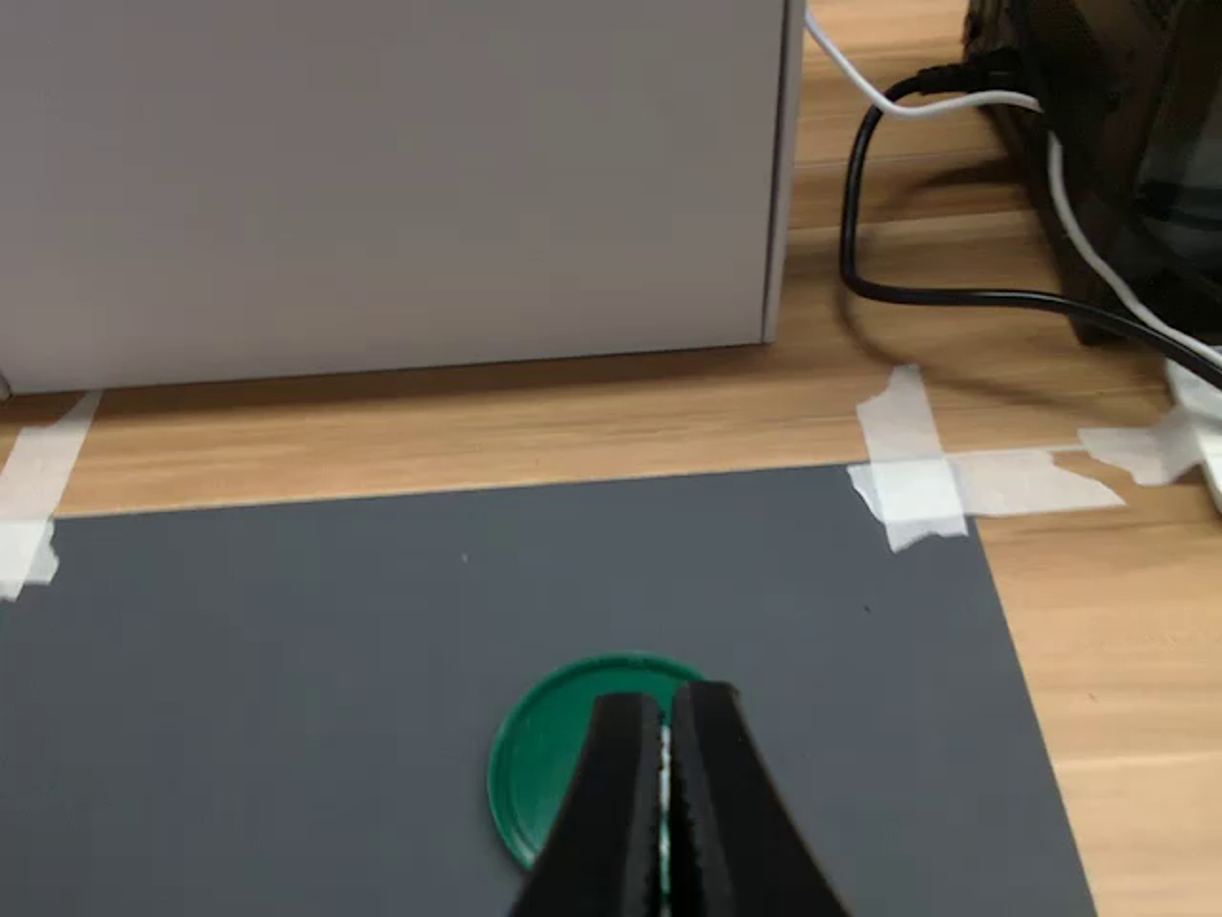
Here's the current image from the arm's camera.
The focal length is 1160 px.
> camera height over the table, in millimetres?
About 359 millimeters.
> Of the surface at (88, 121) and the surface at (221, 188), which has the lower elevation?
The surface at (221, 188).
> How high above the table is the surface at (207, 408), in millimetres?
About 0 millimeters.
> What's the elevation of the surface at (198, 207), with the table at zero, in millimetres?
About 99 millimeters.
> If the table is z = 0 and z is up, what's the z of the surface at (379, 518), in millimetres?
About 0 millimeters.
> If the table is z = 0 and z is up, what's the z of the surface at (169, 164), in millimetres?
About 120 millimeters.
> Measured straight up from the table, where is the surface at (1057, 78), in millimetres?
About 78 millimeters.
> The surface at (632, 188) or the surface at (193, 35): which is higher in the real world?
The surface at (193, 35).
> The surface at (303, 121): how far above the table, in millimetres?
About 134 millimeters.
